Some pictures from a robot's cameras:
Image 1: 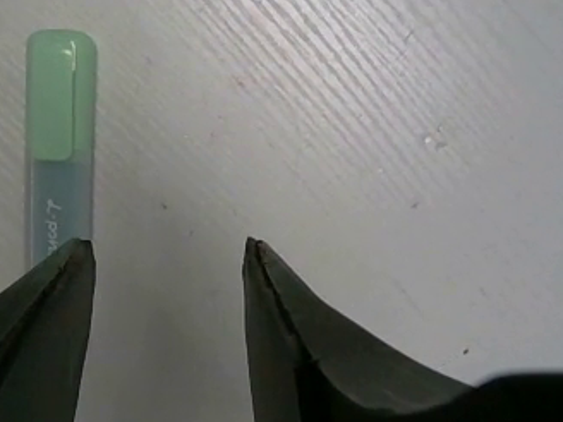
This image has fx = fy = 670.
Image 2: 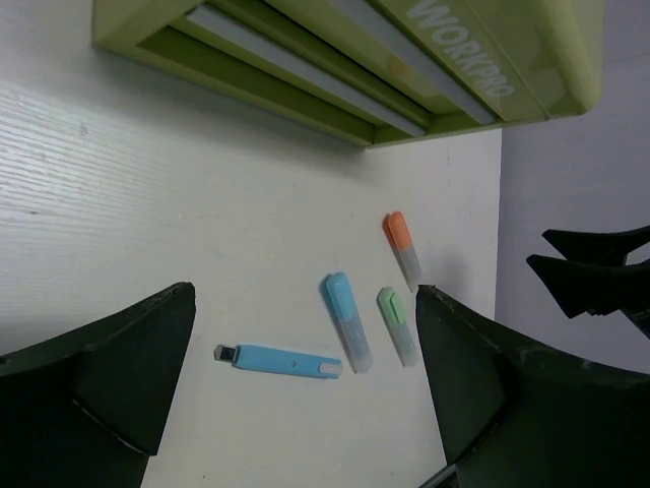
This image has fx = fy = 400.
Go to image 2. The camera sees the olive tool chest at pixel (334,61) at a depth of 9.9 inches.
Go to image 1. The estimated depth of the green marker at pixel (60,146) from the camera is 8.8 inches.
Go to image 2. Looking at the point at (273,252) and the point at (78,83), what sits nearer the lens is the point at (78,83).
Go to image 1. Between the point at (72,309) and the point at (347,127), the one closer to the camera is the point at (72,309).
